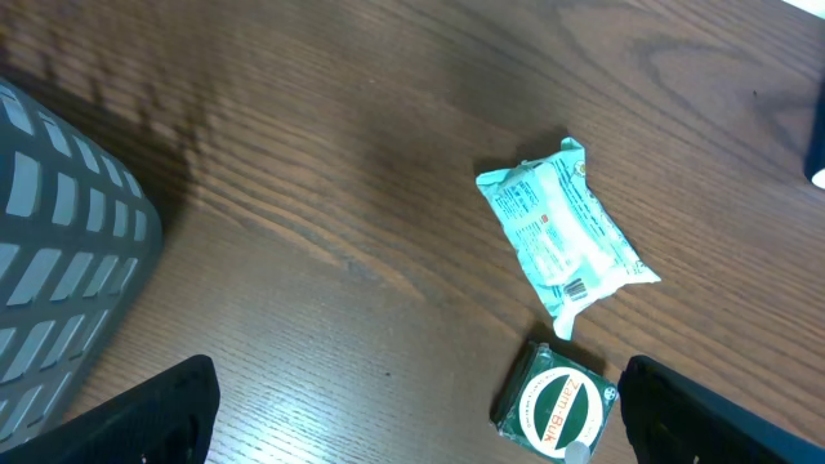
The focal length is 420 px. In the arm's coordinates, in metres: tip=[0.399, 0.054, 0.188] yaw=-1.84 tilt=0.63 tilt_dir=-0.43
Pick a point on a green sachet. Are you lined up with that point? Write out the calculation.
Green sachet: pixel (554, 411)
Going straight down, the gripper lands at: (379, 327)
Error right in the picture ≈ 0.113 m
Error up in the picture ≈ -0.051 m
Picture right, in the arm's axes = (cos(yaw), sin(yaw)) = (cos(-1.84), sin(-1.84)) = (-0.266, -0.964)
Picture up, in the arm's axes = (-sin(yaw), cos(yaw)) = (0.964, -0.266)
Move = error right × picture right + error up × picture up = 0.113 × (-0.266, -0.964) + (-0.051) × (0.964, -0.266) = (-0.079, -0.095) m
Goal = tip + move = (0.399, 0.054) + (-0.079, -0.095) = (0.320, -0.041) m
Length of the move = √((-0.079)² + (-0.095)²) = 0.124 m
Lined up (within 0.02 m)? 0.124 ≥ 0.02, so no
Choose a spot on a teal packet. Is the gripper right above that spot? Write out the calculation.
Teal packet: pixel (565, 232)
Going straight down, the gripper lands at: (379, 327)
Error right in the picture ≈ 0.119 m
Error up in the picture ≈ 0.064 m
Picture right, in the arm's axes = (cos(yaw), sin(yaw)) = (cos(-1.84), sin(-1.84)) = (-0.266, -0.964)
Picture up, in the arm's axes = (-sin(yaw), cos(yaw)) = (0.964, -0.266)
Move = error right × picture right + error up × picture up = 0.119 × (-0.266, -0.964) + 0.064 × (0.964, -0.266) = (0.030, -0.132) m
Goal = tip + move = (0.399, 0.054) + (0.030, -0.132) = (0.429, -0.078) m
Length of the move = √(0.030² + (-0.132)²) = 0.135 m
Lined up (within 0.02 m)? 0.135 ≥ 0.02, so no
